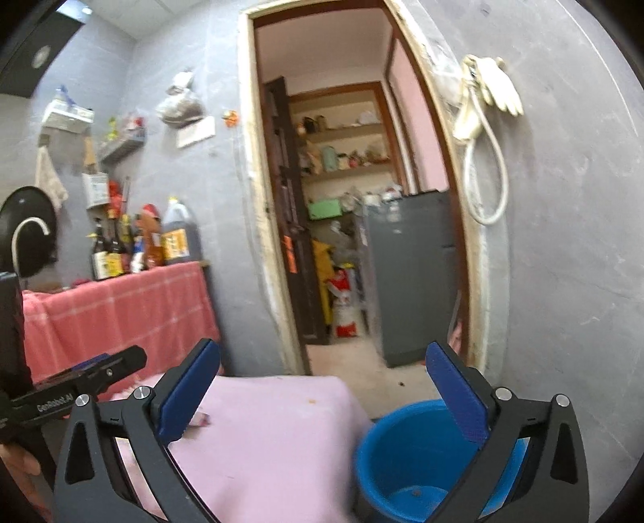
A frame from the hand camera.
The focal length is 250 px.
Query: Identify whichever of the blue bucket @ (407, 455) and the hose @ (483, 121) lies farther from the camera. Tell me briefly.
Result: For the blue bucket @ (407, 455) versus the hose @ (483, 121), the deeper object is the hose.
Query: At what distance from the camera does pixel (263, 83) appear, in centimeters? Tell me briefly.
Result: The camera sees pixel (263, 83) at a depth of 84.8cm.
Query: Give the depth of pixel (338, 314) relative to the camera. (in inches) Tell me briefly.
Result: Pixel (338, 314) has a depth from the camera of 68.7in.
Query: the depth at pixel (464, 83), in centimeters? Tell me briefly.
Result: Pixel (464, 83) has a depth from the camera of 50.4cm.
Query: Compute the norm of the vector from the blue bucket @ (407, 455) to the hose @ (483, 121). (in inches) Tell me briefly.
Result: The distance separating the blue bucket @ (407, 455) and the hose @ (483, 121) is roughly 34.8in.
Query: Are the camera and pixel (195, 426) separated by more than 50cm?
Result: no
